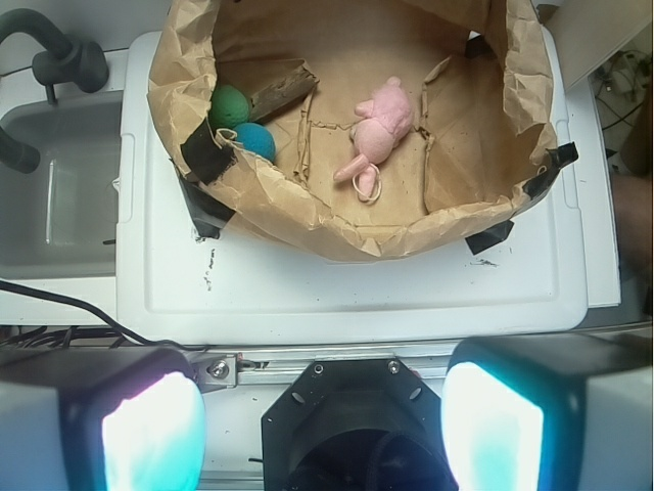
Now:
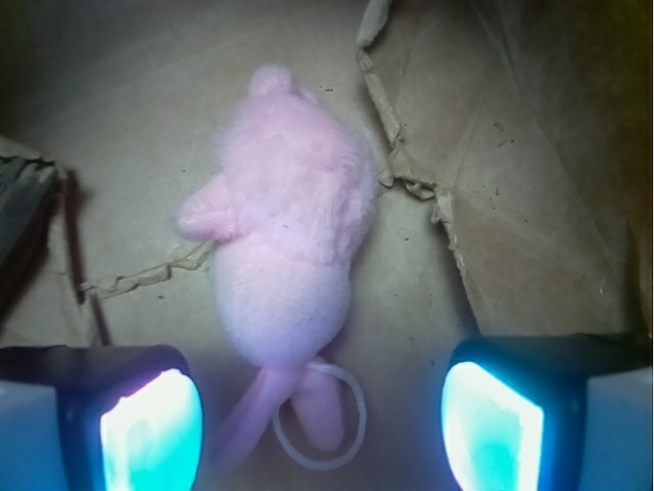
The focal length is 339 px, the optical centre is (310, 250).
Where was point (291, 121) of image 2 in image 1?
[396, 93]
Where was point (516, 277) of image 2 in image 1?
[445, 173]
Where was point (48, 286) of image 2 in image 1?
[296, 114]
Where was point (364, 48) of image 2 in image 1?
[425, 83]
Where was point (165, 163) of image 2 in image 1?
[347, 93]
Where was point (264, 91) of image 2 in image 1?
[392, 83]
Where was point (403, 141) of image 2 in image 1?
[426, 116]
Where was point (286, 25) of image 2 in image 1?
[405, 65]
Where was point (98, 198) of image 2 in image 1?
[321, 95]
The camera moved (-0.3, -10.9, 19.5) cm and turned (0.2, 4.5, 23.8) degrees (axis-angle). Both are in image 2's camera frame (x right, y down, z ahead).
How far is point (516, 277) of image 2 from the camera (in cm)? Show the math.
Match in image 1: (445, 173)
Lens distortion: small
With the camera's turn undone = (445, 173) rotated by (-0.2, -4.5, -23.8) degrees = (375, 135)
Parallax in y = 135 − 277 = -142 px
Pixels from centre = 135 − 250 = -115 px
Depth = (focal length × move down − pixels from centre × move ahead) ÷ parallax = (339 × (-10.9) − (-115) × 19.5) ÷ (-142) = (-3695.1 − (-2242.5)) ÷ (-142) = -1452.6 ÷ (-142) = 10.2 cm
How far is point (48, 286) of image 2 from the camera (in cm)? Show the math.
Match in image 1: (296, 114)
Lens distortion: too large to triangulate
Estimated depth ≈ 9.6 cm
